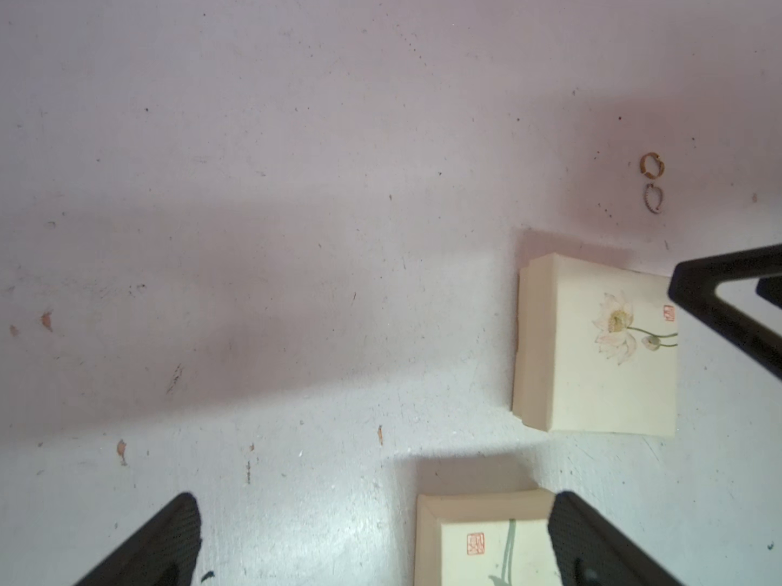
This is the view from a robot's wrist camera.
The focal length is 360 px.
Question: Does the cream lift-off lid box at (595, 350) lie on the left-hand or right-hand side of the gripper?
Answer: right

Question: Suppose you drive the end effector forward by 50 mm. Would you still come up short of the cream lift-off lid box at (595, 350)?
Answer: yes

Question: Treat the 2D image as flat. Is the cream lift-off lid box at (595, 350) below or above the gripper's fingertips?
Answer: above

